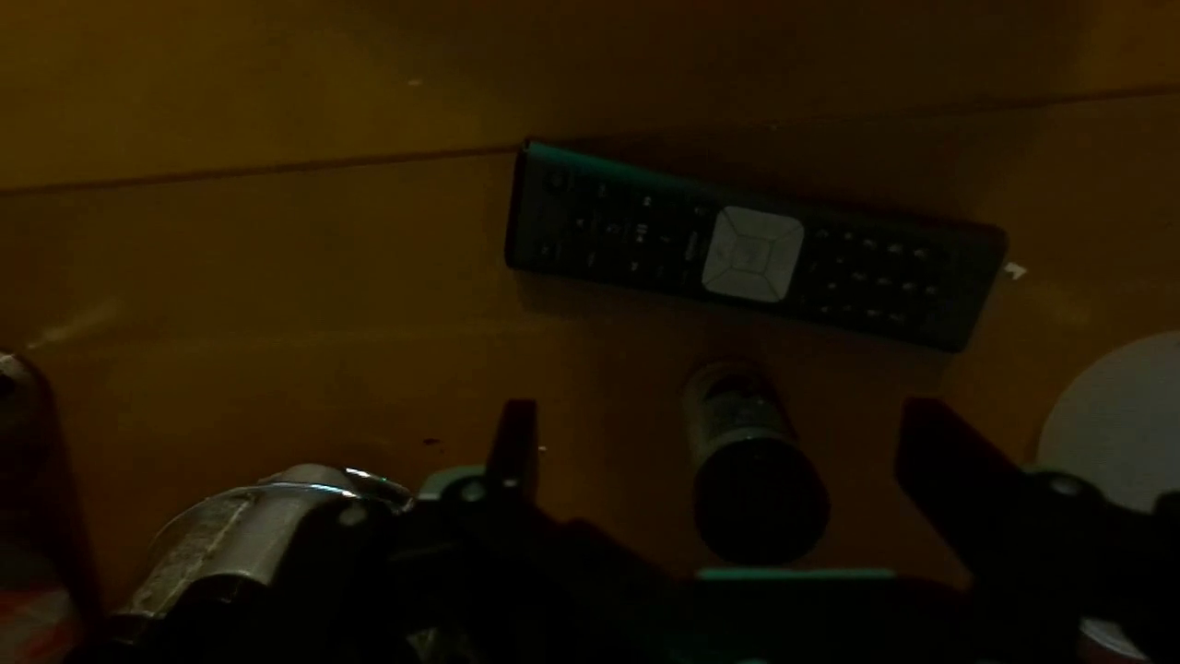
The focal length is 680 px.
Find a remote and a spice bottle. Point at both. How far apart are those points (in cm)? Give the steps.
Remote: at (756, 249), depth: about 26.3 cm
Spice bottle: at (756, 462), depth: about 22.3 cm
Difference across the image: about 7.6 cm
Depth difference = 26.3 - 22.3 = 4.0 cm
Total distance = sqrt(difference across the image^2 + depth difference^2) = sqrt(7.6^2 + 4.0^2) = 8.6 cm
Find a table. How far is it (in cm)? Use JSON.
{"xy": [230, 249], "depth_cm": 30.2}
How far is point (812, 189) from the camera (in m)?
0.277
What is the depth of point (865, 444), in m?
0.315
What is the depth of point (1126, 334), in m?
0.287
